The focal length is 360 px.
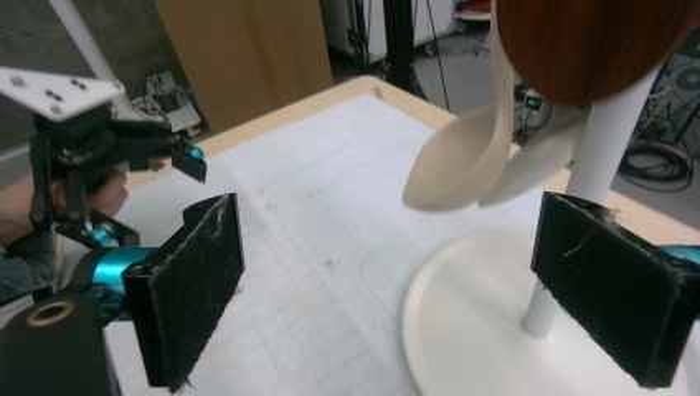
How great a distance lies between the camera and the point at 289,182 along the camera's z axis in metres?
0.483

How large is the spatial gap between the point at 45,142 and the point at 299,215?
0.244 metres

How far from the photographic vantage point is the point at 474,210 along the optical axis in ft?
1.296

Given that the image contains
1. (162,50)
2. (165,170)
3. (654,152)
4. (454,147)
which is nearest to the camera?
(454,147)

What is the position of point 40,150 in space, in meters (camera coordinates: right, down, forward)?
(-0.253, -0.038, 0.290)

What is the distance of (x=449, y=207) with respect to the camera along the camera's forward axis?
0.205m

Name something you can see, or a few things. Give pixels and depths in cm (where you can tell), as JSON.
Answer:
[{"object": "dark bowl", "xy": [595, 38]}, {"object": "pale spoon", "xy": [458, 169]}, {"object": "pole", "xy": [601, 141], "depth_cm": 16.7}]

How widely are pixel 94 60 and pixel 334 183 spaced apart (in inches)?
76.30

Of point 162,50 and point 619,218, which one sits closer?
point 619,218

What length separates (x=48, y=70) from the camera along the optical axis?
2.029 metres

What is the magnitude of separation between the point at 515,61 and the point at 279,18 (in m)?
1.851

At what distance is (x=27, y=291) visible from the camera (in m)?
0.356

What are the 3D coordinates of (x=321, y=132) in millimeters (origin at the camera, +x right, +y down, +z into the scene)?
(-46, -102, 572)

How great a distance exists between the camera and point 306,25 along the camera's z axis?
183.6 cm

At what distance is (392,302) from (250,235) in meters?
0.187

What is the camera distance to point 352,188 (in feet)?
1.488

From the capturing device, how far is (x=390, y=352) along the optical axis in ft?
0.953

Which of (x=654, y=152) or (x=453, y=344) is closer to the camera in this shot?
(x=453, y=344)
